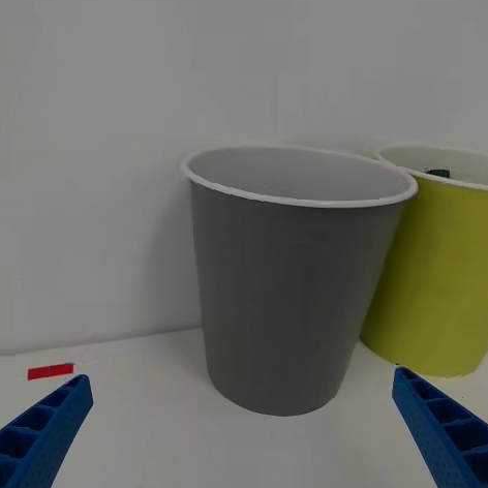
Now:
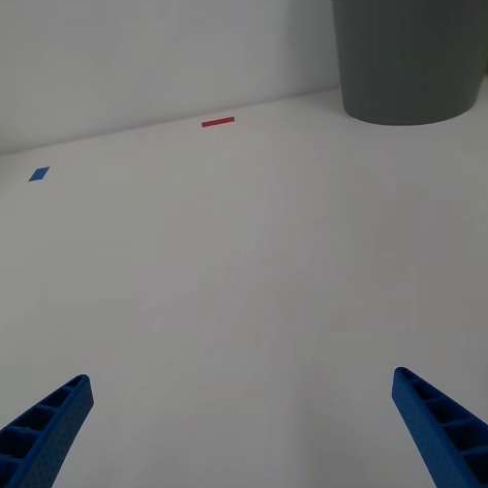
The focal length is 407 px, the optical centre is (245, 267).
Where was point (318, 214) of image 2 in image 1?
out of view
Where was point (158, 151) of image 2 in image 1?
out of view
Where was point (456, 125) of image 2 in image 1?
[326, 420]
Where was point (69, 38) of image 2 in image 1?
out of view
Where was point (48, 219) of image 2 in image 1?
out of view
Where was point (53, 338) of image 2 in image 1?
out of view
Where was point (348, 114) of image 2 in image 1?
[210, 381]
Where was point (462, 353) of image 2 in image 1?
out of view
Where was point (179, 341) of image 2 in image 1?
out of view
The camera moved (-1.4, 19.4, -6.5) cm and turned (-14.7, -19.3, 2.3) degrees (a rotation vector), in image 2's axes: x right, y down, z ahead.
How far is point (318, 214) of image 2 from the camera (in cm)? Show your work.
In image 1: out of view, so can't triangulate
Estimated depth ≈ 34.5 cm
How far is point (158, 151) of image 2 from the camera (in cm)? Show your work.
In image 1: out of view, so can't triangulate
Estimated depth ≈ 51.1 cm
